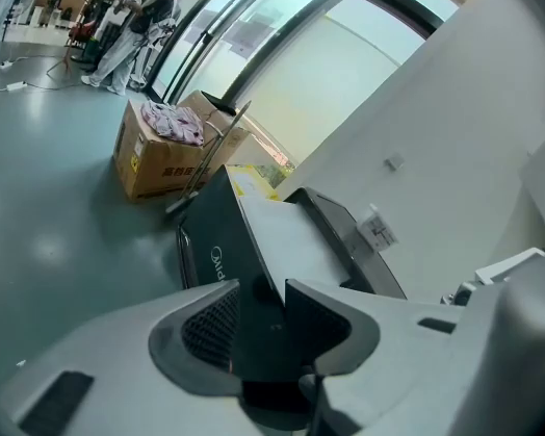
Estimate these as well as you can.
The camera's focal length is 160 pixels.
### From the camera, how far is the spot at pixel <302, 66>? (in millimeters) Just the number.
952

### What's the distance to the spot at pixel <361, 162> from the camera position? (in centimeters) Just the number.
80.1

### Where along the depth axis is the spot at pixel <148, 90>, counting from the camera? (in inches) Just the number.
55.6

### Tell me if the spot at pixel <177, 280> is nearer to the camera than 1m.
Yep.

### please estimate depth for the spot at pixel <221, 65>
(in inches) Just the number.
43.9

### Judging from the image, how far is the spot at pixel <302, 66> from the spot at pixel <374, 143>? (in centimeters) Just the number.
91.3

